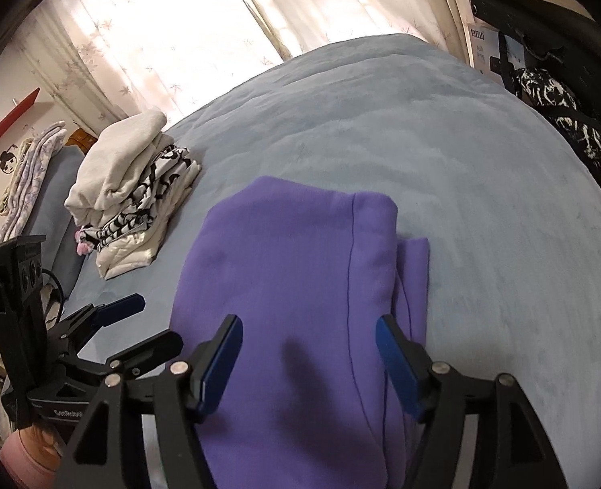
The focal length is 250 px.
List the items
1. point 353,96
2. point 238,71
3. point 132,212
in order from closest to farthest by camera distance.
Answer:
point 132,212, point 353,96, point 238,71

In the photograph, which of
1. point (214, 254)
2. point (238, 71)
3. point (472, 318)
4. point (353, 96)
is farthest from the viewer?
point (238, 71)

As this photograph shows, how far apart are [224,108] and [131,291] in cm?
73.2

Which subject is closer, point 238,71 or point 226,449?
point 226,449

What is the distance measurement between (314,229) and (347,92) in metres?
0.434

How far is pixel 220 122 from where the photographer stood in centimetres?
70.8

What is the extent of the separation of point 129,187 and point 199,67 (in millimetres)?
1042

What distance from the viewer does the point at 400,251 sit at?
8.39 inches

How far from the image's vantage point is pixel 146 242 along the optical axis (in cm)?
44.4

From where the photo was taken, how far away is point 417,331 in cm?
17.1

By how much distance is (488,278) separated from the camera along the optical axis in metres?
0.173

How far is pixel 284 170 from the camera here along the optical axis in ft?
1.314

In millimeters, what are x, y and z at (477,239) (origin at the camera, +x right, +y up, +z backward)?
(173, 6, -197)

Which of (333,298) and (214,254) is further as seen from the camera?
(214,254)

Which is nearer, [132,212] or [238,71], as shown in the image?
[132,212]

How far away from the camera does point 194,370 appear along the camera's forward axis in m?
0.072

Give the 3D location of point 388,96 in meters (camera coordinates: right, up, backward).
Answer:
(0.170, 0.294, -0.402)

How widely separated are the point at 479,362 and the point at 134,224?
559mm

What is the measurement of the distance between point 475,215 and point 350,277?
0.160 meters

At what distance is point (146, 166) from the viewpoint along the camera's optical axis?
449 millimetres

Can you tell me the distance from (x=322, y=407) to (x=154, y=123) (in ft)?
2.012

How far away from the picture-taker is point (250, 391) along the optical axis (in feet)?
0.478

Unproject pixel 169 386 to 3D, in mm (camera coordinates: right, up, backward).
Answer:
(-43, -45, -61)
